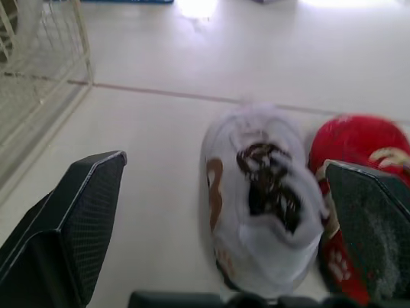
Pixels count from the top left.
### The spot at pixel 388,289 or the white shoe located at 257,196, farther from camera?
the white shoe located at 257,196

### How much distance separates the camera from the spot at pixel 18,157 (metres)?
0.217 m

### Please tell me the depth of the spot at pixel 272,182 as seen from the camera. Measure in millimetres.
156 mm

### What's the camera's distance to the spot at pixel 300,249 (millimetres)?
133 mm

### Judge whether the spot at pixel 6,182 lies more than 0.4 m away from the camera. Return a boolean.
false

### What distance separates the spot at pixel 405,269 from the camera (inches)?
2.6 in

